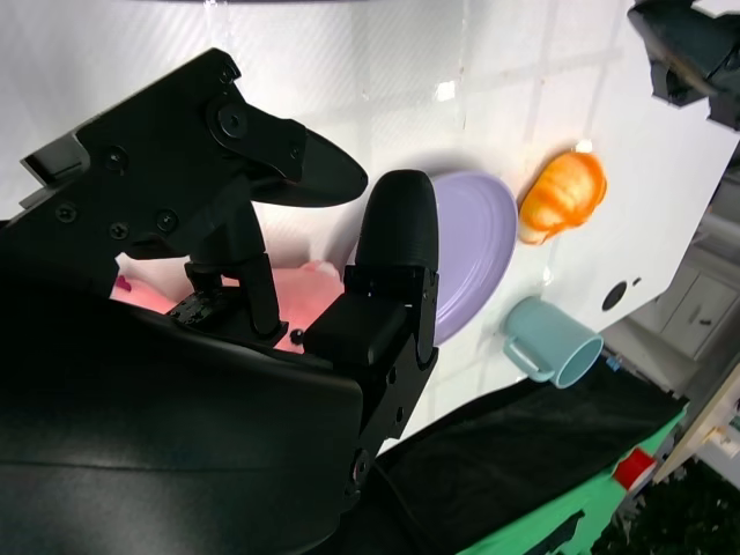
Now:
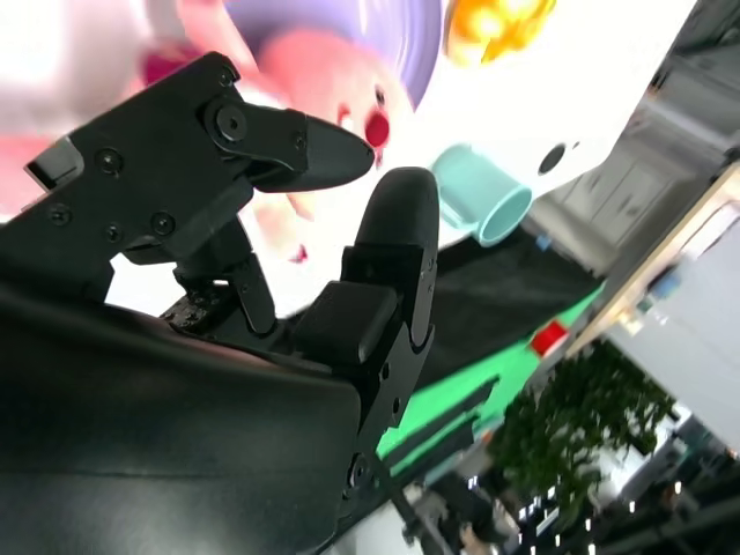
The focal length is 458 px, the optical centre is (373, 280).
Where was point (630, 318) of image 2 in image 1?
[724, 438]
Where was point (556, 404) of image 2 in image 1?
[652, 538]
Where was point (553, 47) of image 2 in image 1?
[605, 211]
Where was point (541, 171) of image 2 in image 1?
[605, 308]
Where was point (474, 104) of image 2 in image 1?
[540, 264]
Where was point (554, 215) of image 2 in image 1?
[620, 330]
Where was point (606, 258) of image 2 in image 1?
[685, 372]
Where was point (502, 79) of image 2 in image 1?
[563, 241]
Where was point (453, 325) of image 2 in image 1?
[530, 455]
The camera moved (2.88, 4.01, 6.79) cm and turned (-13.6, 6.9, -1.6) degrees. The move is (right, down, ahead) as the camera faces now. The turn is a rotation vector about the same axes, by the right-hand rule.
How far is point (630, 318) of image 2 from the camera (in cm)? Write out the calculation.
Match in image 1: (724, 438)
Lens distortion: small
With the camera's turn undone = (724, 438) rotated by (13.6, -6.9, 1.6) degrees = (627, 324)
Disparity in y = 324 - 318 = 6 px, too small to triangulate
Depth ≈ 212.8 cm
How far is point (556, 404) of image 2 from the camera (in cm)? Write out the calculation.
Match in image 1: (652, 538)
Lens distortion: small
With the camera's turn undone = (652, 538) rotated by (13.6, -6.9, 1.6) degrees = (555, 405)
Disparity in x = 555 - 556 = -1 px, too small to triangulate
Depth ≈ 346.7 cm
